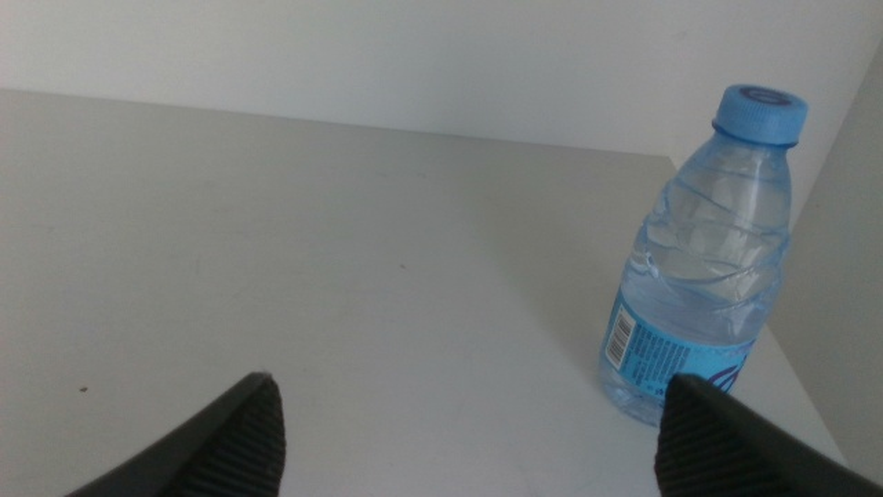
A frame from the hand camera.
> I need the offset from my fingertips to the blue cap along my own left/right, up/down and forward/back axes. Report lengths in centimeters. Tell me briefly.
11.1 centimetres to the right, 3.7 centimetres up and 13.5 centimetres forward in the hand's frame.
